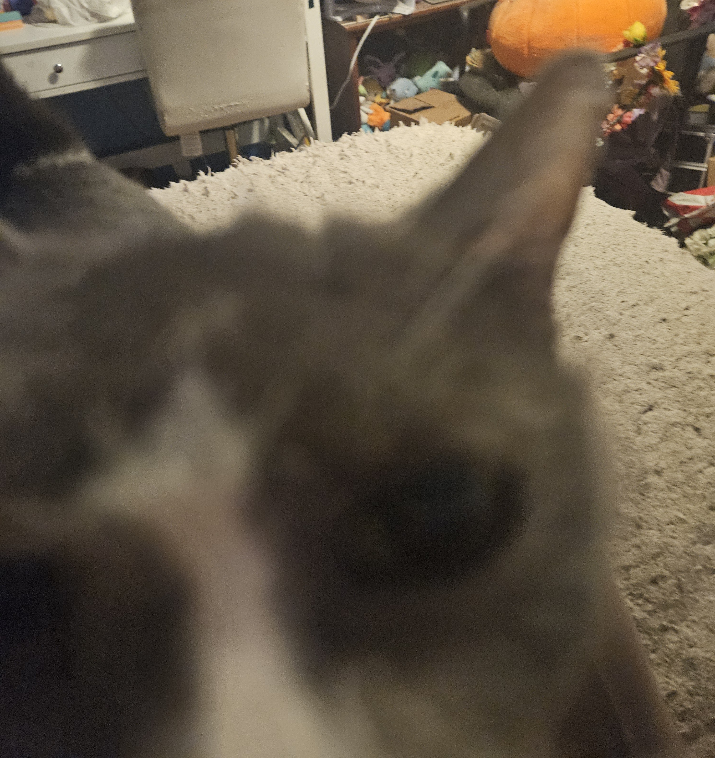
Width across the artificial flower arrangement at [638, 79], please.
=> About 0.19 meters.
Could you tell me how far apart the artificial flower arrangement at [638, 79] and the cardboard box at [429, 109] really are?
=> About 0.70 meters.
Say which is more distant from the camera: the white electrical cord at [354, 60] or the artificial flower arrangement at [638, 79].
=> The white electrical cord.
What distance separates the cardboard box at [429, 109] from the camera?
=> About 2.70 meters.
